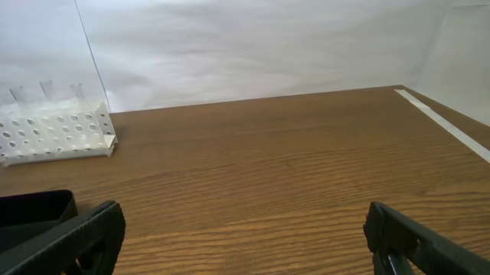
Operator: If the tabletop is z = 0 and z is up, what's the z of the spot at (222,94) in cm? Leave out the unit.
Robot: 2.0
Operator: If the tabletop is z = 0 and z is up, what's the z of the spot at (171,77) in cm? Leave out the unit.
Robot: 7.4
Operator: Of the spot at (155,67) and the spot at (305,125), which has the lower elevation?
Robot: spot at (305,125)
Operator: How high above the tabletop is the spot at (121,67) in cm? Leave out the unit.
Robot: 10.5
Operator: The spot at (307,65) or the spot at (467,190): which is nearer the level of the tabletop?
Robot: spot at (467,190)
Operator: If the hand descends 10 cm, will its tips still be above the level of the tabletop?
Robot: yes
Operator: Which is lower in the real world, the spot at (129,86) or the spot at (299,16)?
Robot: spot at (129,86)
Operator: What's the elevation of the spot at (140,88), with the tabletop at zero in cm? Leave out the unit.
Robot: 5.3
